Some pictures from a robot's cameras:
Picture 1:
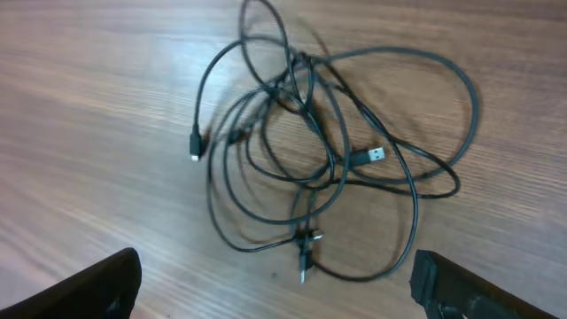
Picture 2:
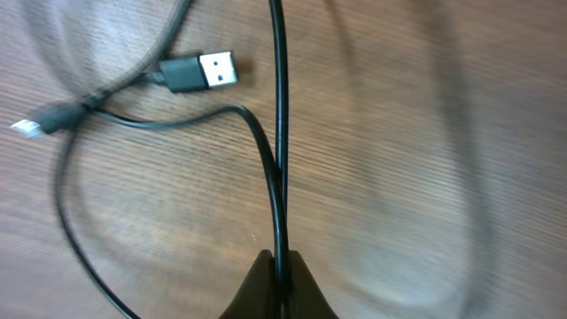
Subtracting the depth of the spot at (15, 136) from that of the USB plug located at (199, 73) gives -2.1 cm.
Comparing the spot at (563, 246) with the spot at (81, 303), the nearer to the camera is the spot at (563, 246).
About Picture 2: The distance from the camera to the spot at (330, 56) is 11.5 cm.
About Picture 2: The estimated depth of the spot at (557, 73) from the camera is 11.1 cm.
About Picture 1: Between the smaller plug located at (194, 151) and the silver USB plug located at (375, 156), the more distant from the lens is the smaller plug.
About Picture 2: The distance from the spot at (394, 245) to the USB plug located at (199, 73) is 11.5 cm.
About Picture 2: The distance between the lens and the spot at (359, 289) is 14.3 cm.
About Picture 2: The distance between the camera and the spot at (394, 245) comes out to 13.5 cm.
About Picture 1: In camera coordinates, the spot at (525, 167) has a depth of 21.9 cm.
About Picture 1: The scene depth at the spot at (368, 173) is 25.7 cm.
